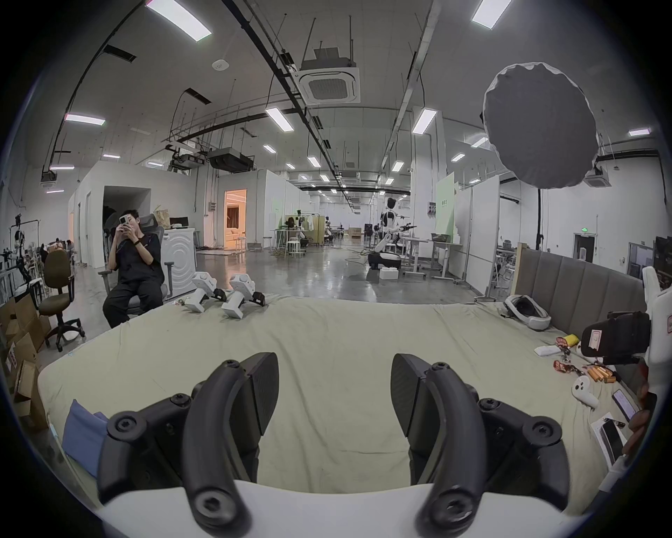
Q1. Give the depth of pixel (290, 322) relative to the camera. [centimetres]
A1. 76.3 centimetres

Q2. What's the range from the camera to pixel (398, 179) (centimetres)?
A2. 680.8 centimetres

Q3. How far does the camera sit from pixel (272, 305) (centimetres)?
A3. 91.7 centimetres

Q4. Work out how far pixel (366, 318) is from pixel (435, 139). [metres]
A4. 6.719 metres

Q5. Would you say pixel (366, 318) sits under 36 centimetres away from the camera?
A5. no

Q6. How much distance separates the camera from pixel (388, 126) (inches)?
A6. 212.4 inches

